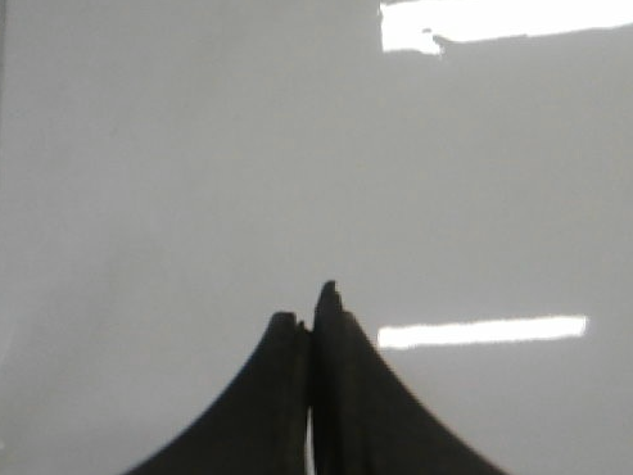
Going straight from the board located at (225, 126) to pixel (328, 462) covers 42 cm.
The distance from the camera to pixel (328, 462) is 10 cm.
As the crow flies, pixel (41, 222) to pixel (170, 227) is 10 cm.
